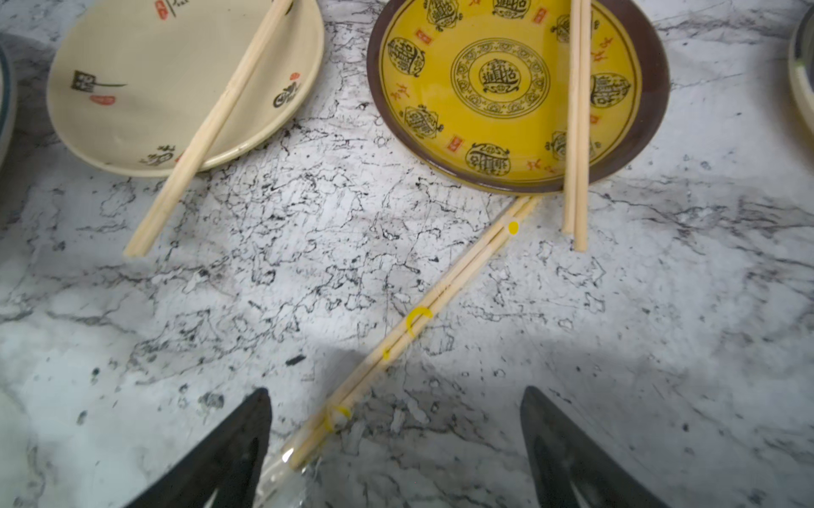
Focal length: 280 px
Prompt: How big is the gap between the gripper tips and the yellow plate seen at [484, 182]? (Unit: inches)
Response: 3.7

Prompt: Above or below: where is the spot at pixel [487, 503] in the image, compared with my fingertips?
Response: below

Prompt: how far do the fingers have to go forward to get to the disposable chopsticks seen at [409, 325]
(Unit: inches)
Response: 1.4

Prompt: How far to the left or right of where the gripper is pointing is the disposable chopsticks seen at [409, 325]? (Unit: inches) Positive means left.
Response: -0.2

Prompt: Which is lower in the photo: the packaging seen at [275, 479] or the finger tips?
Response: the packaging seen at [275, 479]

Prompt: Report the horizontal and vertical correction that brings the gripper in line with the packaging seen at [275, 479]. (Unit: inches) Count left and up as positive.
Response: 1.9, -1.6

